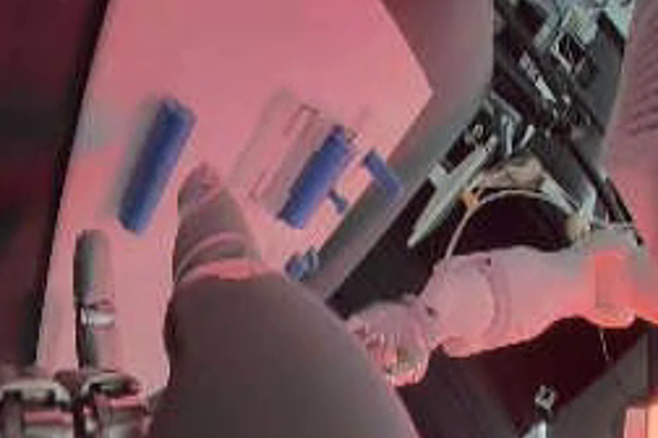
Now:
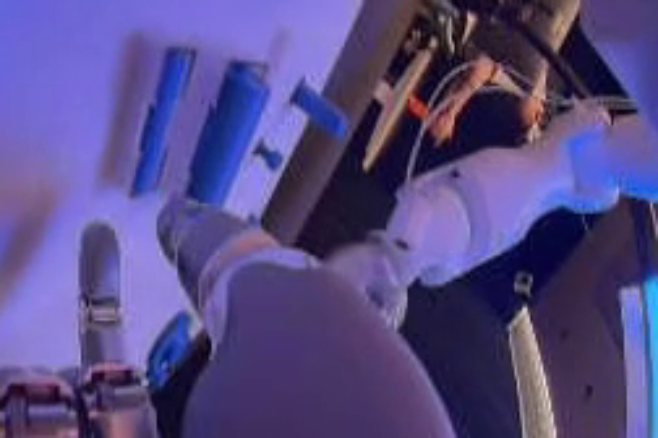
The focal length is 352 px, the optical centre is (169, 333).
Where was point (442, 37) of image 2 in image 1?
[502, 137]
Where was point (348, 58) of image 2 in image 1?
[412, 138]
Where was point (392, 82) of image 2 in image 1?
[448, 168]
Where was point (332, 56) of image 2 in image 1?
[399, 133]
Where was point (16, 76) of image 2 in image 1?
[214, 89]
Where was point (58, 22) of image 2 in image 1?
[245, 65]
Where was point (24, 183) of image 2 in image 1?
[191, 160]
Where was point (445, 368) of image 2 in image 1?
out of view
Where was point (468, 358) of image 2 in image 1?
out of view
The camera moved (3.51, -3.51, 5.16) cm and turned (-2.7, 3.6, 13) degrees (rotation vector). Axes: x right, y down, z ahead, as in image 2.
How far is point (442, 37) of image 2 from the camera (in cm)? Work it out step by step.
In image 1: (502, 137)
Lens distortion: too large to triangulate
Depth by eye ~ 91.2 cm
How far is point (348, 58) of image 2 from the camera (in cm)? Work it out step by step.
In image 1: (412, 138)
Lens distortion: too large to triangulate
Depth by eye ~ 32.0 cm
